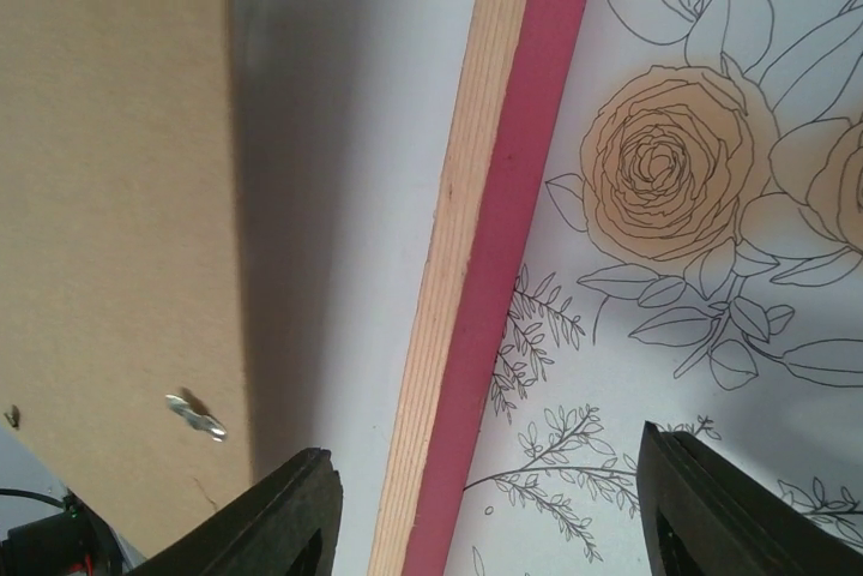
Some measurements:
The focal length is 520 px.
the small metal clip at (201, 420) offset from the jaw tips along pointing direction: 6.5 centimeters.
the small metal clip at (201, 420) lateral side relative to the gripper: Left.
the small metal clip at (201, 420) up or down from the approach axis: Down.
